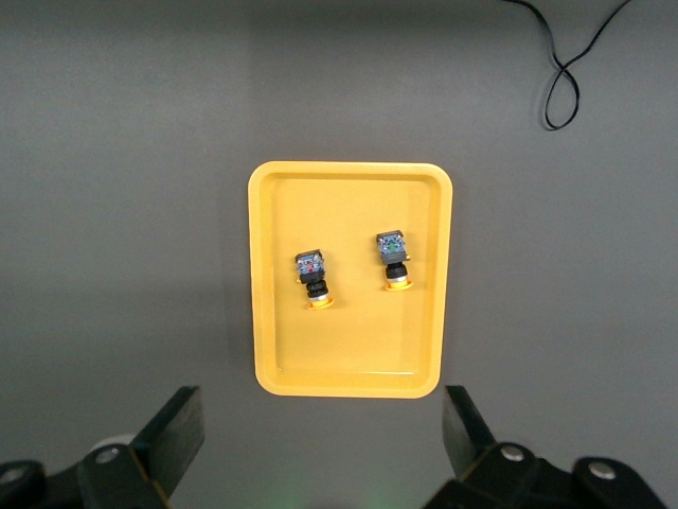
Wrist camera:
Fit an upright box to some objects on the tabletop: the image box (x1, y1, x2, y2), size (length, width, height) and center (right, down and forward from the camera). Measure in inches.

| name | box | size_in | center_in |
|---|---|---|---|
| yellow plastic tray | [249, 161, 452, 398] | [13.1, 10.4, 1.1] | [0.5, 1.7, 22.6] |

